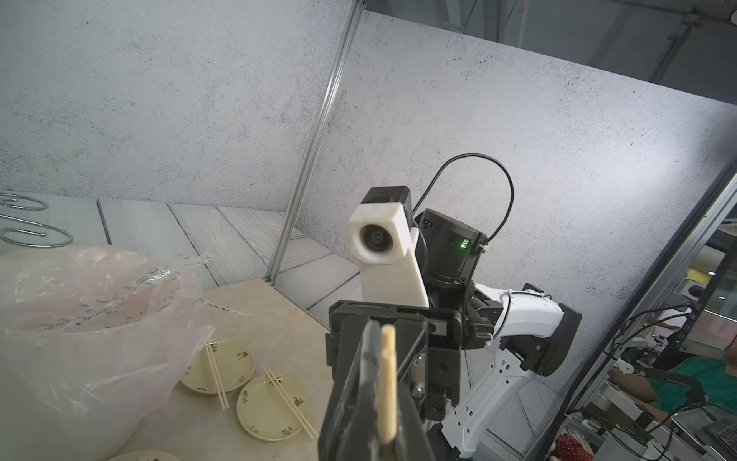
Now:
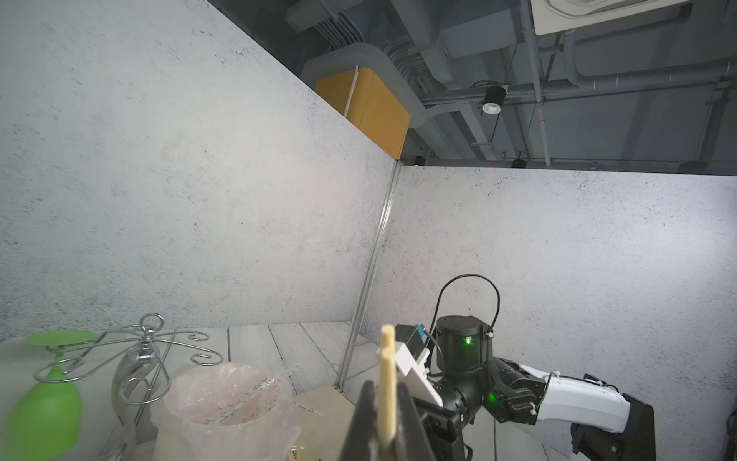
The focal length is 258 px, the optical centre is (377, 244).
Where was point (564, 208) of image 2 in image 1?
[544, 108]
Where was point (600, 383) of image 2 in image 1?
[541, 294]
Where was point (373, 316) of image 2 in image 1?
[312, 209]
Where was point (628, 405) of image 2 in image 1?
[562, 314]
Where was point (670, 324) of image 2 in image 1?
[598, 241]
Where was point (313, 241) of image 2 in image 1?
[231, 95]
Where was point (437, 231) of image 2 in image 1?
[398, 114]
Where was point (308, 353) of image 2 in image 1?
[231, 241]
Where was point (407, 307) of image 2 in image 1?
[352, 202]
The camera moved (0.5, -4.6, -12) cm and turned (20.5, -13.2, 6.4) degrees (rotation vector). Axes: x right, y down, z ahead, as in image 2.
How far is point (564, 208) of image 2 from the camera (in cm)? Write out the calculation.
Same point in image 1: (544, 108)
Lens distortion: small, but non-square pixels can throw off triangulation
Estimated depth ≈ 72.9 cm
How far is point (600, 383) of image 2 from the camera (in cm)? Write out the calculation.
Same point in image 1: (541, 294)
Lens distortion: small, but non-square pixels can throw off triangulation
Estimated depth ≈ 42.8 cm
